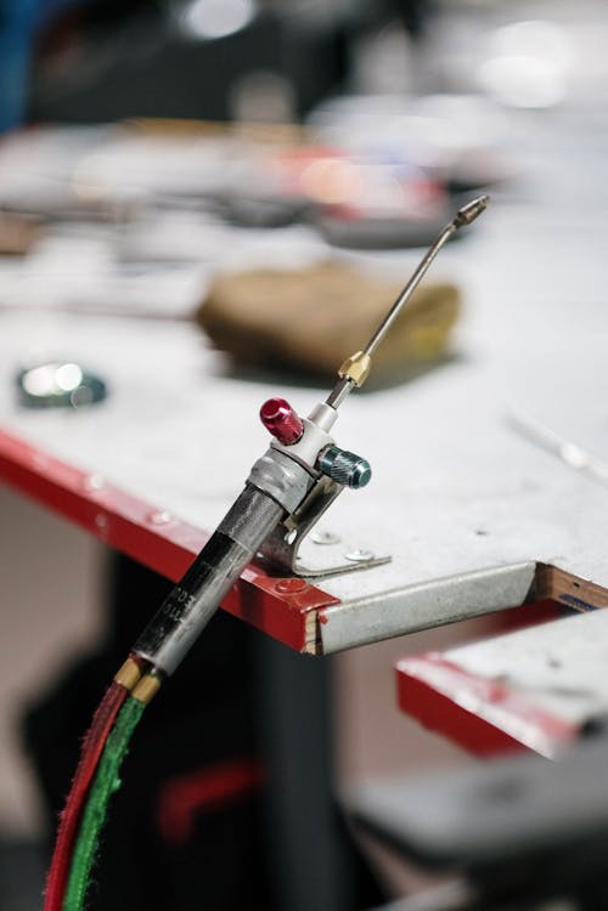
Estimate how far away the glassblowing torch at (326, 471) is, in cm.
79.6
